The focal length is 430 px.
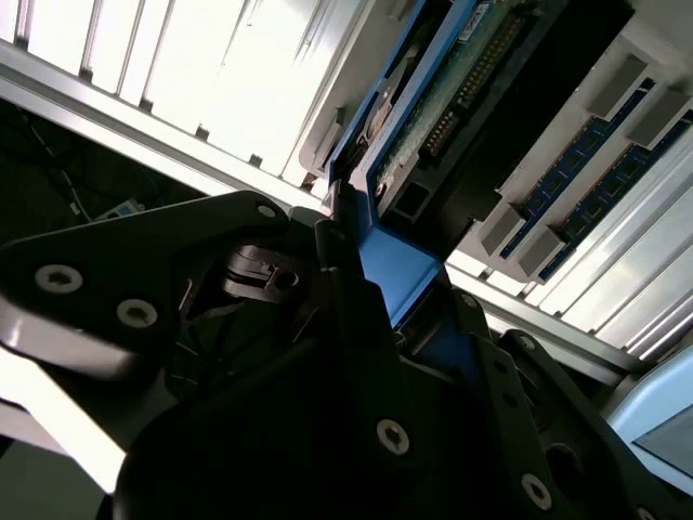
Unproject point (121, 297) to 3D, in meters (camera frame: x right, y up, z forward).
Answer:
(-0.036, -0.006, 0.068)

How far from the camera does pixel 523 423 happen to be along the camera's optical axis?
8.1 centimetres

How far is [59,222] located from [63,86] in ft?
3.748

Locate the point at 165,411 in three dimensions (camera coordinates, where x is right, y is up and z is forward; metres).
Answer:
(-0.027, -0.023, 0.063)

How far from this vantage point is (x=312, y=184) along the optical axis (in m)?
0.311

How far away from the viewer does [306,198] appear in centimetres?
31.5

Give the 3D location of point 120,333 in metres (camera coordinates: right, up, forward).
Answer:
(-0.033, -0.011, 0.063)

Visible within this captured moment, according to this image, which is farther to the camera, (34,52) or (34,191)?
(34,191)

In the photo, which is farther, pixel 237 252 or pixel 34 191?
pixel 34 191

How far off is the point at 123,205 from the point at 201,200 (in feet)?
4.108

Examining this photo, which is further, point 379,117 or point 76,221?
point 76,221

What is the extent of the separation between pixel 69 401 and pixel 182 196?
1221 mm

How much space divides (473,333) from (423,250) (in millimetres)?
27

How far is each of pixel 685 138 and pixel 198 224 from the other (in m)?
0.338

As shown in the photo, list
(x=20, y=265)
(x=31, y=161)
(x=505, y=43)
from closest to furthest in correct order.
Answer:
(x=20, y=265) < (x=505, y=43) < (x=31, y=161)

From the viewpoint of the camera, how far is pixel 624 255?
1.099 feet

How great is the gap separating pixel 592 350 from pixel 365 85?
30.8cm

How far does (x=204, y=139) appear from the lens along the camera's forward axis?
0.295 meters

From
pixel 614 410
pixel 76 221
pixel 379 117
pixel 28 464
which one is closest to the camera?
pixel 379 117

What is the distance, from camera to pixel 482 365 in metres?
0.093

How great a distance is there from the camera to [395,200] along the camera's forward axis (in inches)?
4.76

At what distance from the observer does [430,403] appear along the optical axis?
84 mm

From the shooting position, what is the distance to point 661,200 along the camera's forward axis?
12.31 inches
